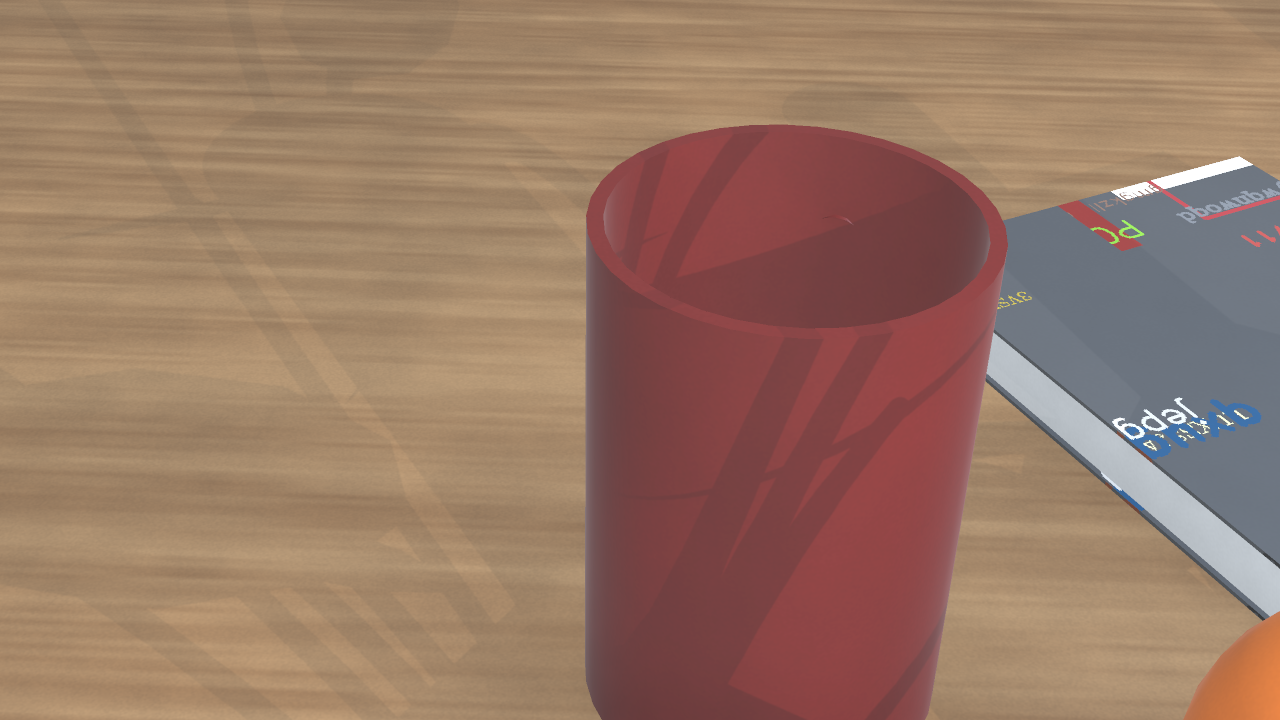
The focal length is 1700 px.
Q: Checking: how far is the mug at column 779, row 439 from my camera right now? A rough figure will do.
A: ~28 cm
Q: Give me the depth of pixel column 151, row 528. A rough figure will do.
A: ~39 cm
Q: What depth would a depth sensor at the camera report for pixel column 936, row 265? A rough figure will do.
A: ~32 cm
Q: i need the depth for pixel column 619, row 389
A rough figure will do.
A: ~29 cm
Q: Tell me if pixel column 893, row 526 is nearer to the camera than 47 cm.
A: yes
